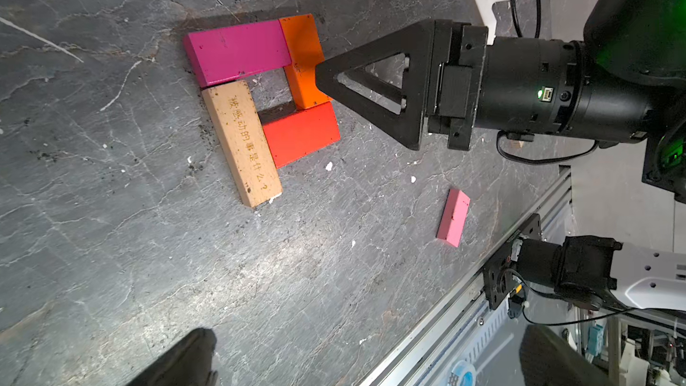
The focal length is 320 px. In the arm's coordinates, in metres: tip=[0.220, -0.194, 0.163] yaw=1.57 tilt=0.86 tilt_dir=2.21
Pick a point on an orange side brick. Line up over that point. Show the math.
Orange side brick: at (305, 59)
Going straight down, the gripper lands at: (210, 253)
Gap right in the picture ≈ 0.058 m
Gap up in the picture ≈ 0.125 m
Picture right, in the arm's axes = (cos(yaw), sin(yaw)) = (cos(1.57), sin(1.57)) = (0.001, 1.000)
Picture up, in the arm's axes = (-sin(yaw), cos(yaw)) = (-1.000, 0.001)
Move = gap right * picture right + gap up * picture up = 0.058 * (0.001, 1.000) + 0.125 * (-1.000, 0.001) = (-0.125, 0.058) m
Goal = tip + move = (0.220, -0.194) + (-0.125, 0.058) = (0.095, -0.136) m
Length of the move = sqrt((-0.125)^2 + 0.058^2) = 0.138 m
Lined up already (within 0.02 m)? 0.138 >= 0.02, so no
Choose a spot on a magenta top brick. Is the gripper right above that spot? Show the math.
Magenta top brick: at (239, 52)
Going straight down, the gripper lands at: (210, 253)
Gap right in the picture ≈ 0.010 m
Gap up in the picture ≈ 0.119 m
Picture right, in the arm's axes = (cos(yaw), sin(yaw)) = (cos(1.57), sin(1.57)) = (0.001, 1.000)
Picture up, in the arm's axes = (-sin(yaw), cos(yaw)) = (-1.000, 0.001)
Move = gap right * picture right + gap up * picture up = 0.010 * (0.001, 1.000) + 0.119 * (-1.000, 0.001) = (-0.119, 0.010) m
Goal = tip + move = (0.220, -0.194) + (-0.119, 0.010) = (0.101, -0.184) m
Length of the move = sqrt((-0.119)^2 + 0.010^2) = 0.119 m
Lined up (within 0.02 m)? 0.119 >= 0.02, so no
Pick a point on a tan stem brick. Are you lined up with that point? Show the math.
Tan stem brick: at (243, 142)
Going straight down, the gripper lands at: (210, 253)
Gap right in the picture ≈ 0.014 m
Gap up in the picture ≈ 0.067 m
Picture right, in the arm's axes = (cos(yaw), sin(yaw)) = (cos(1.57), sin(1.57)) = (0.001, 1.000)
Picture up, in the arm's axes = (-sin(yaw), cos(yaw)) = (-1.000, 0.001)
Move = gap right * picture right + gap up * picture up = 0.014 * (0.001, 1.000) + 0.067 * (-1.000, 0.001) = (-0.067, 0.014) m
Goal = tip + move = (0.220, -0.194) + (-0.067, 0.014) = (0.153, -0.180) m
Length of the move = sqrt((-0.067)^2 + 0.014^2) = 0.068 m
Lined up (within 0.02 m)? 0.068 >= 0.02, so no
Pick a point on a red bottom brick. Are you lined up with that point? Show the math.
Red bottom brick: at (303, 133)
Going straight down, the gripper lands at: (210, 253)
Gap right in the picture ≈ 0.057 m
Gap up in the picture ≈ 0.075 m
Picture right, in the arm's axes = (cos(yaw), sin(yaw)) = (cos(1.57), sin(1.57)) = (0.001, 1.000)
Picture up, in the arm's axes = (-sin(yaw), cos(yaw)) = (-1.000, 0.001)
Move = gap right * picture right + gap up * picture up = 0.057 * (0.001, 1.000) + 0.075 * (-1.000, 0.001) = (-0.075, 0.057) m
Goal = tip + move = (0.220, -0.194) + (-0.075, 0.057) = (0.145, -0.137) m
Length of the move = sqrt((-0.075)^2 + 0.057^2) = 0.094 m
Lined up (within 0.02 m)? 0.094 >= 0.02, so no
